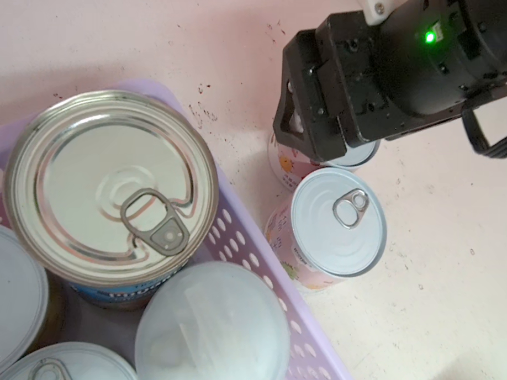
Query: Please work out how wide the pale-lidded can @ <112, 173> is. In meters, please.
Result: 0.086m
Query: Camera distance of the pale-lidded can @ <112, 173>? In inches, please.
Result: 6.4in
